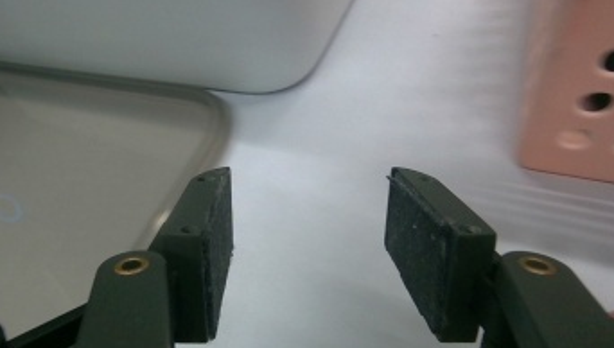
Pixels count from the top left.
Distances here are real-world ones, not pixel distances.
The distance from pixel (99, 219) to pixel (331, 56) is 6 in.
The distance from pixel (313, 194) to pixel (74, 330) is 4 in.
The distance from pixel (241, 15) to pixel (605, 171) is 6 in.
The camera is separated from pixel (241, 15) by 7 in.
